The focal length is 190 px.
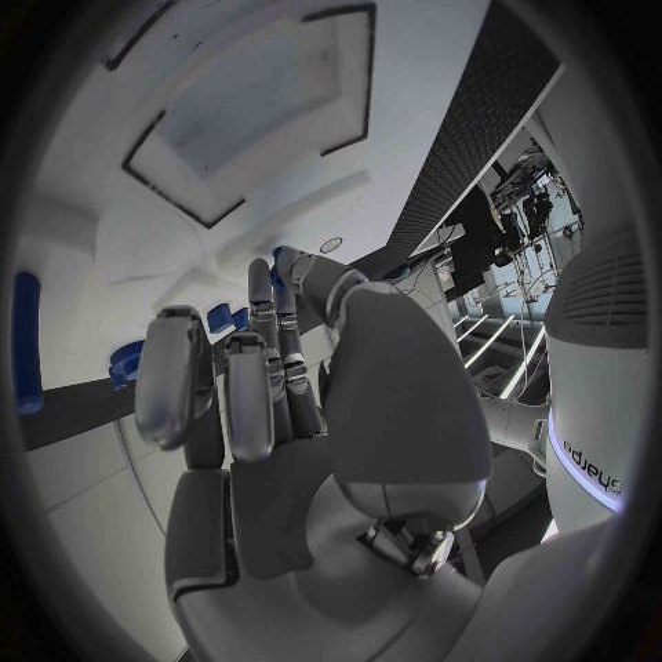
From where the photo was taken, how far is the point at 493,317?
123.06 inches

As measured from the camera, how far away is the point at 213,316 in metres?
0.157

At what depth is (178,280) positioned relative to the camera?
100mm

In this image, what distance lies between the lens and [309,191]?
0.295 ft

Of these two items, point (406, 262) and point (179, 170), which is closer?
point (179, 170)

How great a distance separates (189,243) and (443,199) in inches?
10.54

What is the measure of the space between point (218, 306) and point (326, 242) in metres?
0.110

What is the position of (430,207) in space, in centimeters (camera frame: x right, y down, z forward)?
(13.6, -12.7, 19.8)

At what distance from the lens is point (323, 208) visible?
0.109 m

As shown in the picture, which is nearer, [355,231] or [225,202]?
[225,202]

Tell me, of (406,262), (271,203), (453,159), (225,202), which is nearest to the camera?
(225,202)

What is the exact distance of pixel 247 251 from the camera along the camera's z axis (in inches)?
4.44

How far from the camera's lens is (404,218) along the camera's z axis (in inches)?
7.87

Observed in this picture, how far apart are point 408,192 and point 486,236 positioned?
1.368 metres

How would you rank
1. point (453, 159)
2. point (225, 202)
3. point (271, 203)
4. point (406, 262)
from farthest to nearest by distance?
point (406, 262), point (453, 159), point (271, 203), point (225, 202)

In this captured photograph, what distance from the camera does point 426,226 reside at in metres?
0.268

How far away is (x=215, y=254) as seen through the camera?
0.335ft

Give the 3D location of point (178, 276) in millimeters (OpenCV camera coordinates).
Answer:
(-96, -28, 97)

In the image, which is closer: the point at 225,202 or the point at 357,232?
the point at 225,202

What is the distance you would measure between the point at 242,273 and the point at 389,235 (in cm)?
18.1

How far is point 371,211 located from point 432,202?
111 millimetres

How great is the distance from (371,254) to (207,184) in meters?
0.267

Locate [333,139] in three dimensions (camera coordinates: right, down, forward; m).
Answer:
(0.002, -0.053, 0.051)
